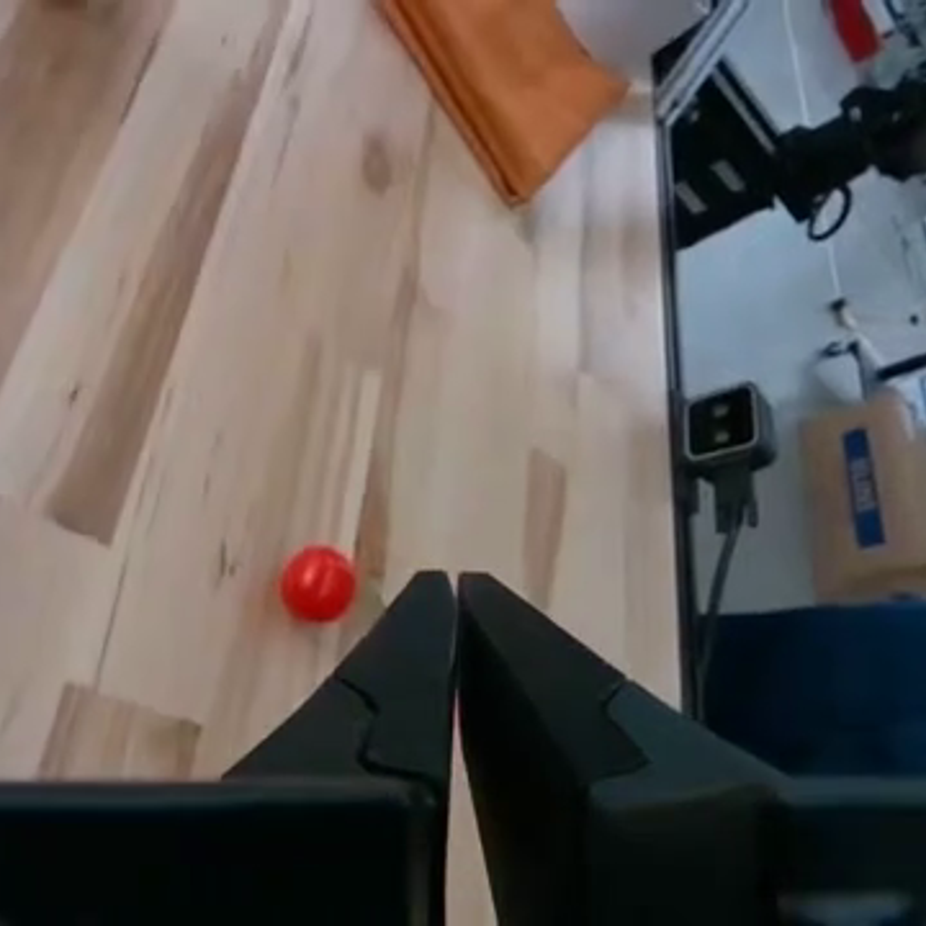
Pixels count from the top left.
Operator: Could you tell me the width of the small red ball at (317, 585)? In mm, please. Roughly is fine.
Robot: Approx. 27 mm.
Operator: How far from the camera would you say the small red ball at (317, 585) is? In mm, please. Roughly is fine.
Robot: Approx. 270 mm.
